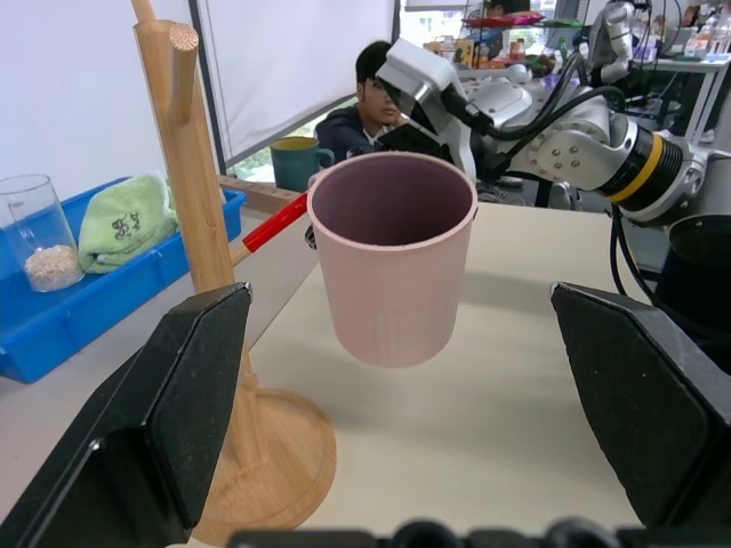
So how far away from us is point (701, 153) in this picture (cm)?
Roughly 32.4 cm

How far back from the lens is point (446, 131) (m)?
Roughly 0.307 m

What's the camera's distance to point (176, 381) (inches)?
Roughly 2.5 in

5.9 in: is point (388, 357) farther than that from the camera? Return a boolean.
True

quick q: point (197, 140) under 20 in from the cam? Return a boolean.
True

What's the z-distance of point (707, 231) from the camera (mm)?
Roughly 320 mm

